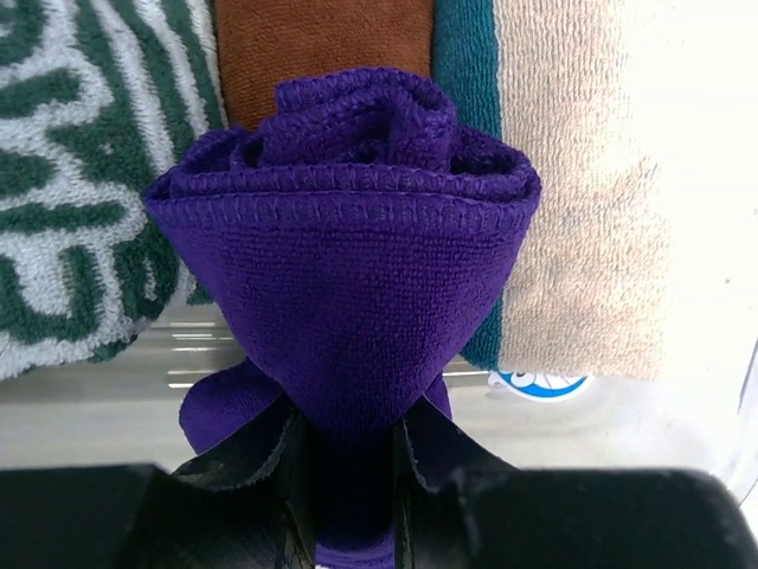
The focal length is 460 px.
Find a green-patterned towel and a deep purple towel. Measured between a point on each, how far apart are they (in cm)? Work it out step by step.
Green-patterned towel: pixel (109, 82), depth ≈ 11.4 cm
Deep purple towel: pixel (351, 231), depth ≈ 8.0 cm
Difference in the image plane ≈ 7.5 cm
Depth difference = 11.4 − 8.0 = 3.4 cm
Total distance = √(difference in the image plane² + depth difference²) = √(7.5² + 3.4²) = 8.2 cm
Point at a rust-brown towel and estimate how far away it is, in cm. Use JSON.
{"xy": [272, 40], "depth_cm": 14.0}
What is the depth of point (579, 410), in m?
0.27
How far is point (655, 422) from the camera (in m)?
0.28
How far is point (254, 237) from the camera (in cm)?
8.2
